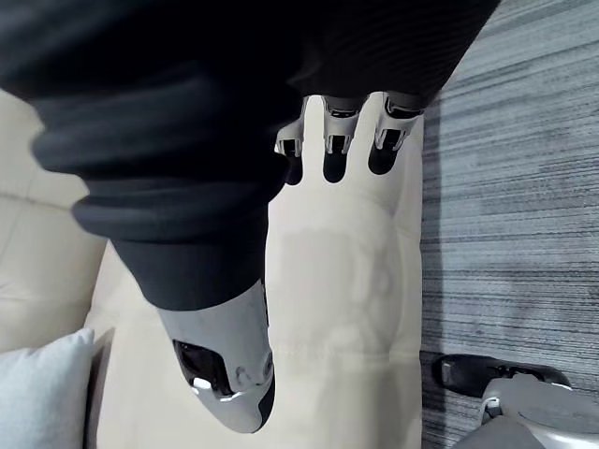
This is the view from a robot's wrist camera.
Quick one: depth of point [503, 94], in mm?

649 millimetres

Can you measure point [245, 311] to point [36, 94], in mm?

56 millimetres

For this image, determine the depth of point [533, 367]. (in mm)

485 millimetres

distance from camera to point [59, 183], in mm?

642 millimetres

Looking at this photo, what's the depth of point [570, 181], in mm?

534 millimetres

Is the gap between the camera and point [465, 141] smaller than 310 millimetres?

nope

Tell me the distance from the viewpoint to point [36, 94]. (in mm)

47 millimetres

What's the depth of point [245, 311] in this frame, in mm?

66 millimetres

